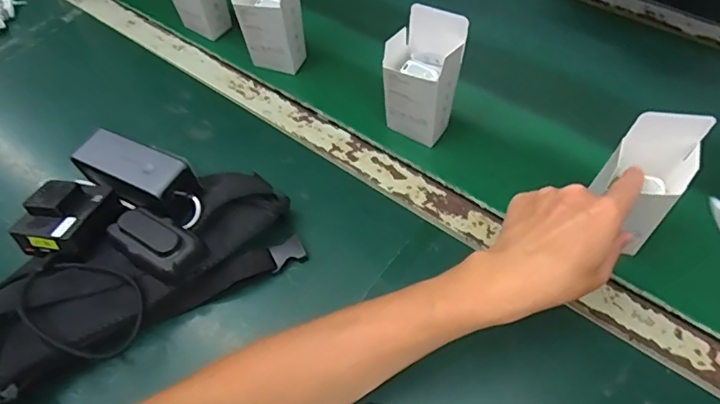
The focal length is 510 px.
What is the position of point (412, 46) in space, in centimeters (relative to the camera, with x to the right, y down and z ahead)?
(5.5, -16.4, 53.2)

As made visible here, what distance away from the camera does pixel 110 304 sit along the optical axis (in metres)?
0.46

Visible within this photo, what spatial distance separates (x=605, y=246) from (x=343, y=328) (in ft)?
0.66

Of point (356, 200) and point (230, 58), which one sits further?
point (230, 58)

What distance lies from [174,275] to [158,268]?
0.054 ft

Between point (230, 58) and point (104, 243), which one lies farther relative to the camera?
point (230, 58)

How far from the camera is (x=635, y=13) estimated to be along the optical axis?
0.69 metres

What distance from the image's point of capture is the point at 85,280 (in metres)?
0.48

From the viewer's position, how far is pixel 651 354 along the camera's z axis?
44.9 cm

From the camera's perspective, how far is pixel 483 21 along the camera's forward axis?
739mm

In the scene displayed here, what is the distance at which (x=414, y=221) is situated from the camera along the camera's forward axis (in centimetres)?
53.4

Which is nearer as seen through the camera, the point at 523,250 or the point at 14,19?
the point at 523,250

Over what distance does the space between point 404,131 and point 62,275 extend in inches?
15.14

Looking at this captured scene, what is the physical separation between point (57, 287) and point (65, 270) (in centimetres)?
1.7

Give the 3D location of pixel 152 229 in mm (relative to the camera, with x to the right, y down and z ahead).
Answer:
(-199, 27, 491)

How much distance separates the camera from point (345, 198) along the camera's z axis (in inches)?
21.65

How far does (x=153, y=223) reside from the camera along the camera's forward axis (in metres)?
0.50

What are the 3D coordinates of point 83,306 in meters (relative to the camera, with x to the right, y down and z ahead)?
(-0.248, 0.094, 0.461)

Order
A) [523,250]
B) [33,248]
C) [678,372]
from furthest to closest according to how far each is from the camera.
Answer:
1. [33,248]
2. [678,372]
3. [523,250]

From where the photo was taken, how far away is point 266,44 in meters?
0.64

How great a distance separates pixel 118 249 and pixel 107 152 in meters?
0.11

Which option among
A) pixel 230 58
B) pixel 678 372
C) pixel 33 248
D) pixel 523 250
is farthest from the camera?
pixel 230 58

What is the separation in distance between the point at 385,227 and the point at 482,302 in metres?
0.18
